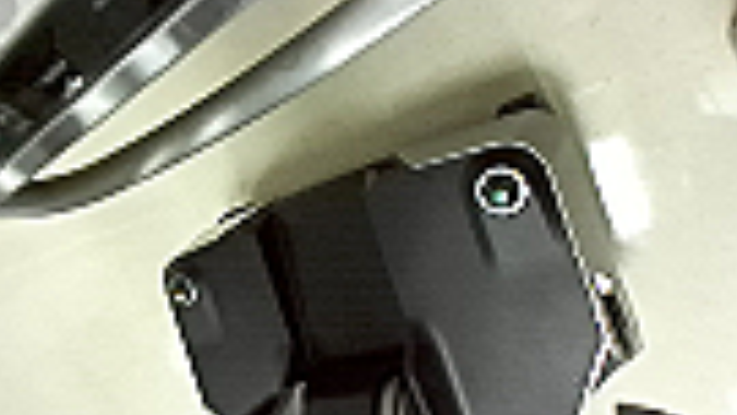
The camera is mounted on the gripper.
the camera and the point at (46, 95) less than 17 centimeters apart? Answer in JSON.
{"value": false}

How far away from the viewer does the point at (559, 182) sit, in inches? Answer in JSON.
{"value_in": 21.6}

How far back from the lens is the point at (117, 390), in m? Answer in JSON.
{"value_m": 1.442}

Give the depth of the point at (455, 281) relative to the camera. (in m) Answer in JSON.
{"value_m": 0.601}

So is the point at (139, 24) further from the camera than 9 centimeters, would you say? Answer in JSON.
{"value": true}

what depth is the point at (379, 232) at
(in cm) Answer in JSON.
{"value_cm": 63.5}

